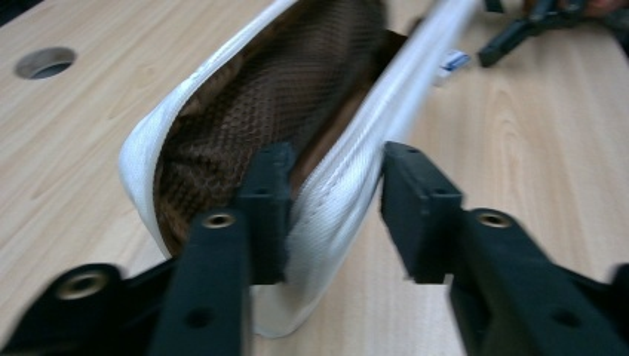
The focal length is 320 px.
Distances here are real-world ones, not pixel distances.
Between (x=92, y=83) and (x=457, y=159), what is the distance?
0.983 feet

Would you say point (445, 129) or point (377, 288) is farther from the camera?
point (445, 129)

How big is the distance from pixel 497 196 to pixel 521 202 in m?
0.015

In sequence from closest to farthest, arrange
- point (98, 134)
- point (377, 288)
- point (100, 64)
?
point (377, 288), point (98, 134), point (100, 64)

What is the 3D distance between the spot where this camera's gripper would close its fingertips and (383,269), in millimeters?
96

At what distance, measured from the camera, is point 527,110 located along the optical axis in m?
0.257

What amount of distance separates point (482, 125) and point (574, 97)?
9.7 cm

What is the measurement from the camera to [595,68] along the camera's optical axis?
29.3 cm

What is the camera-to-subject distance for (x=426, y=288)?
6.78 inches

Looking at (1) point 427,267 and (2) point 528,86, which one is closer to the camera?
(1) point 427,267

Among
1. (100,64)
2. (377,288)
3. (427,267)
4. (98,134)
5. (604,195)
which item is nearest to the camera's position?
(427,267)

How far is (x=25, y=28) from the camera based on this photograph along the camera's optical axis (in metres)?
0.319

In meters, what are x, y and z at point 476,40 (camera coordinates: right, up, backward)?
(0.162, 0.137, -0.319)

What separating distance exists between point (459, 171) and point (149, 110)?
23.6cm

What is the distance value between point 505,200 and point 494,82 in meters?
0.128

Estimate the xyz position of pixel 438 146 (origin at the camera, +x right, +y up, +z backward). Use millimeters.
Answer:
(89, 23, -233)

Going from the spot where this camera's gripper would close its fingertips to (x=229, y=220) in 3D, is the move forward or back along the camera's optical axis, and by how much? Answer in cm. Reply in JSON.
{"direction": "back", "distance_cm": 3.3}

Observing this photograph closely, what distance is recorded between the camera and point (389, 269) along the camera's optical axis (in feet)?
0.586

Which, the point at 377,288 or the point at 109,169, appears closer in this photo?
the point at 377,288

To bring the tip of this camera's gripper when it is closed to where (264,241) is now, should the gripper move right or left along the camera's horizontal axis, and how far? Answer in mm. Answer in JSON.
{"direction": "left", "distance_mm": 17}

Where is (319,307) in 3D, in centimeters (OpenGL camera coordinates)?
(0.3, -6.7, -16.6)

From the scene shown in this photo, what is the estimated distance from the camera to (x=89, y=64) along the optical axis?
286 mm

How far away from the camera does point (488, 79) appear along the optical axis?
0.282 metres

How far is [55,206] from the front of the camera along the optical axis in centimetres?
19.9

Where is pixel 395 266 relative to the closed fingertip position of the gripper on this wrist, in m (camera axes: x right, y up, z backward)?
(0.040, -0.054, -0.072)

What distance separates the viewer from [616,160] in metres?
0.228

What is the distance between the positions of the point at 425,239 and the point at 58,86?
12.58 inches
